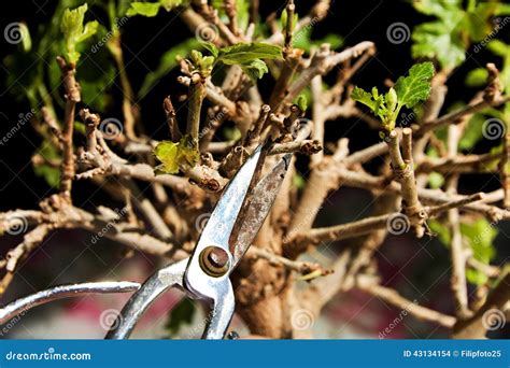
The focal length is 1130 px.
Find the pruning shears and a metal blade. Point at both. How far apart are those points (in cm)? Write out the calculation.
Pruning shears: at (214, 251), depth ≈ 54.1 cm
Metal blade: at (258, 208), depth ≈ 55.2 cm
Offset in the image plane ≈ 2.9 cm
Depth offset = 55.2 − 54.1 = 1.1 cm
Total distance = √(offset in the image plane² + depth offset²) = √(2.9² + 1.1²) = 3.1 cm
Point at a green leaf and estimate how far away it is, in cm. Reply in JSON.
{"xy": [249, 53], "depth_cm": 53.0}
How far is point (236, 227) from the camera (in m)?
0.549
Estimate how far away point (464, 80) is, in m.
0.740
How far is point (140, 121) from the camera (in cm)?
71.0
